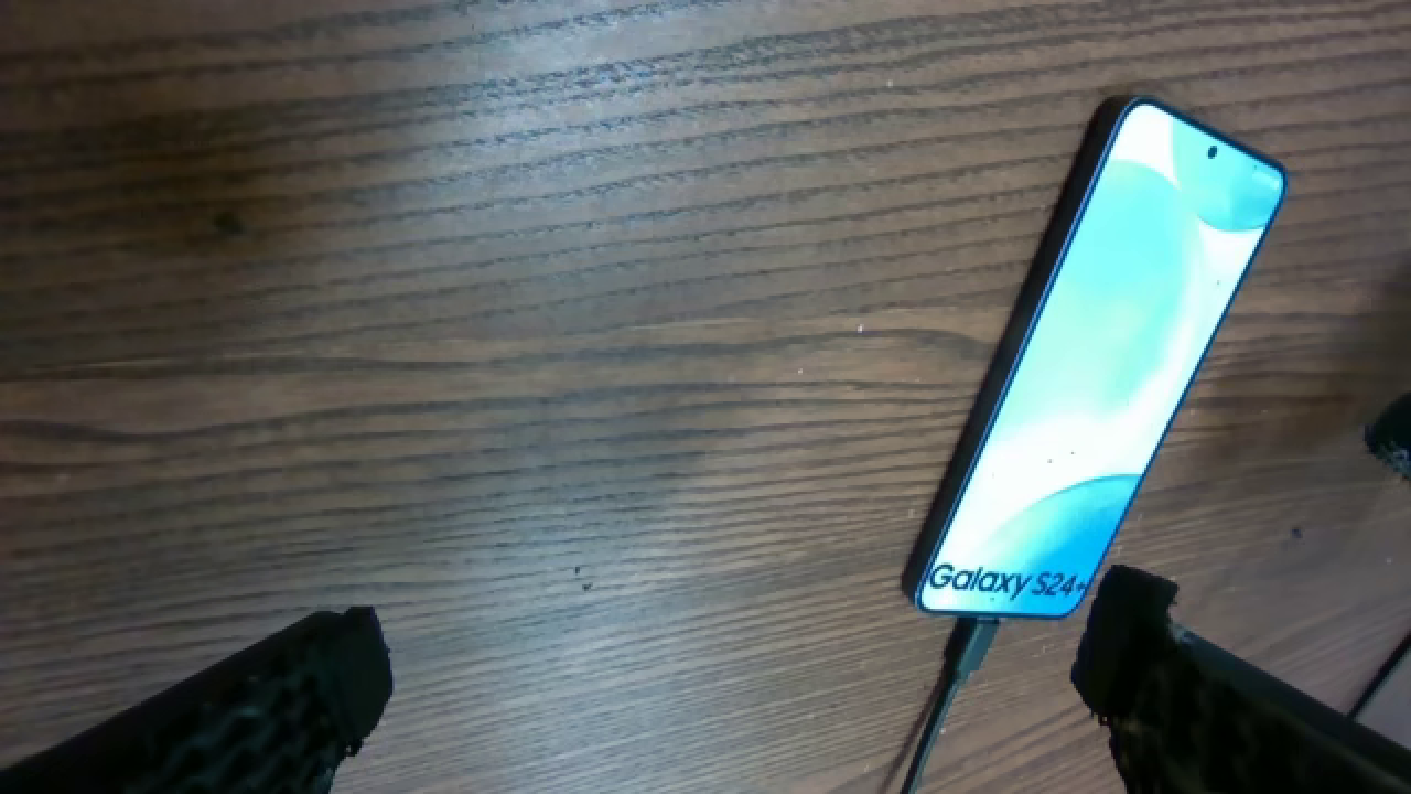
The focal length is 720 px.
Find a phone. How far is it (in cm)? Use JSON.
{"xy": [1173, 195], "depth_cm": 19.6}
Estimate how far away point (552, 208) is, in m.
0.148
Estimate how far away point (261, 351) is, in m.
0.138
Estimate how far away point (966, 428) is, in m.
0.211
